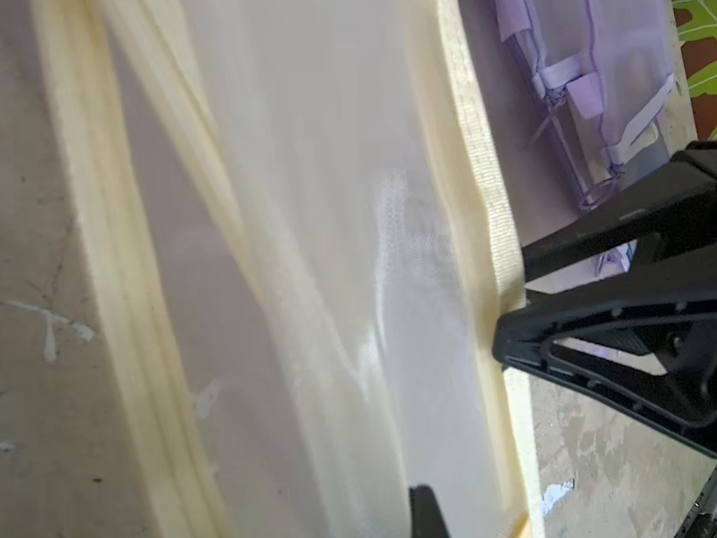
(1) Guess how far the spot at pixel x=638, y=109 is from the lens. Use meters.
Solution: It's about 0.288 m away.
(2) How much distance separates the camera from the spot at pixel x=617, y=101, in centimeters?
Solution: I'd say 25.2 cm.
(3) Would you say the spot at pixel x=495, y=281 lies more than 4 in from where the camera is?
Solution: Yes
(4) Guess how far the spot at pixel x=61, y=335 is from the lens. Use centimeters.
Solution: It's 11.9 cm away.
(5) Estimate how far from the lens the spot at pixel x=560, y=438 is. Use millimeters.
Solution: 258 mm from the camera.
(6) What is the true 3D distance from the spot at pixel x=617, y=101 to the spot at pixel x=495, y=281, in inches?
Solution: The distance is about 6.8 in.
